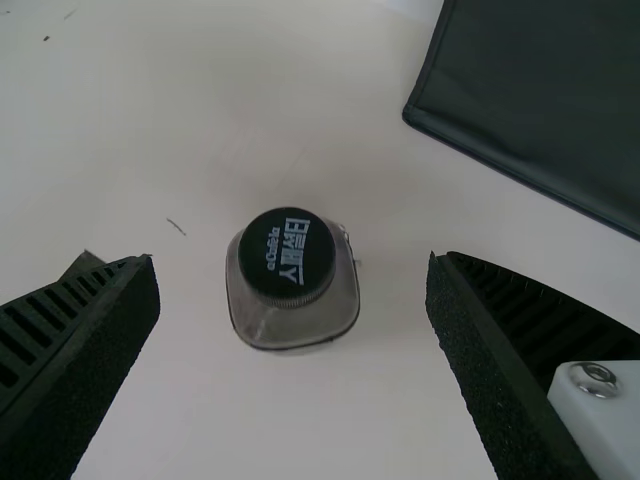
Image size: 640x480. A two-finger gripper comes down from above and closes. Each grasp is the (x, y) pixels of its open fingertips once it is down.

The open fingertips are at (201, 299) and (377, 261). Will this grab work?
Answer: Yes

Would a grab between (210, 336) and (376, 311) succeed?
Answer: No

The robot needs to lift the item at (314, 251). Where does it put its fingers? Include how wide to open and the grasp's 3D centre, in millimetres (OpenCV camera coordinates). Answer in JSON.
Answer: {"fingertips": [[208, 295], [370, 274]], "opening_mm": 73, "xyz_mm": [-14, 20, 176]}

